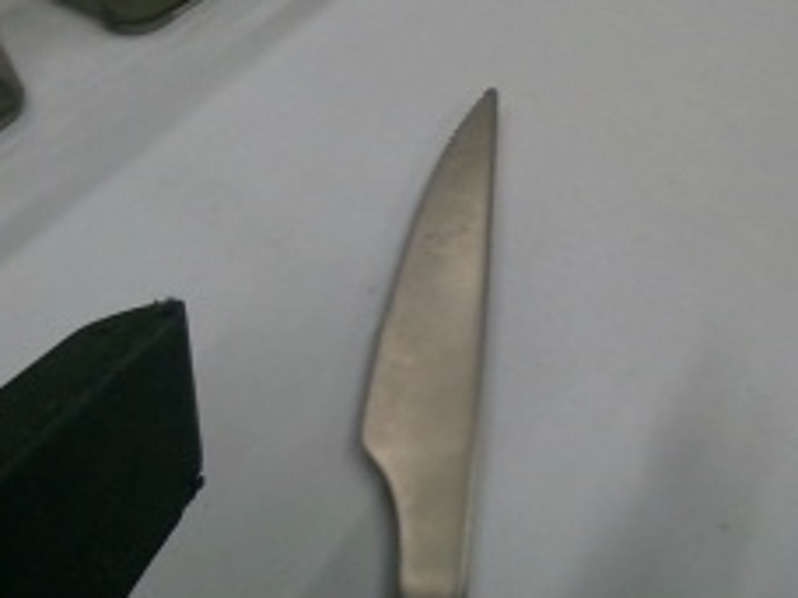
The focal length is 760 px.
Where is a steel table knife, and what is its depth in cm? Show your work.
Position in the image: (432, 389)
Edges: (370, 391), (478, 398)
Apparent span = √((478 − 370)² + (398 − 391)²) = 108 px
Actual span ≈ 2.0 cm
Distance from the camera = focal length × actual span ÷ apparent span = 760 × 2.0 ÷ 108 = 14.1 cm
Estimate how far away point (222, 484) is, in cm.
13.2
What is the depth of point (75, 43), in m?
0.199
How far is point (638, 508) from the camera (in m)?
0.136
